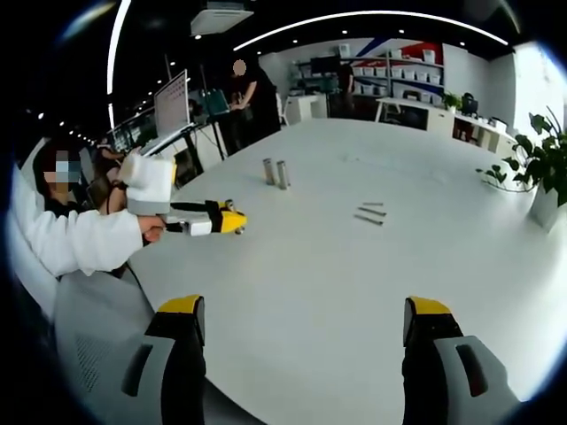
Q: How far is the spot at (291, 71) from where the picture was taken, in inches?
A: 176.9 in or so.
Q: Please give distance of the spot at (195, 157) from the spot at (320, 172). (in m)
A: roughly 0.728 m
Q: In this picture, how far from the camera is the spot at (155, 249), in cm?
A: Roughly 32.9 cm from the viewpoint.
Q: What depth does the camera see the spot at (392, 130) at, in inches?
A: Estimated at 29.6 in.
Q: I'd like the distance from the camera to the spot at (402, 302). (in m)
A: 0.189 m.
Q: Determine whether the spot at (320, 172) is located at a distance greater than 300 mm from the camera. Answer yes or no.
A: yes
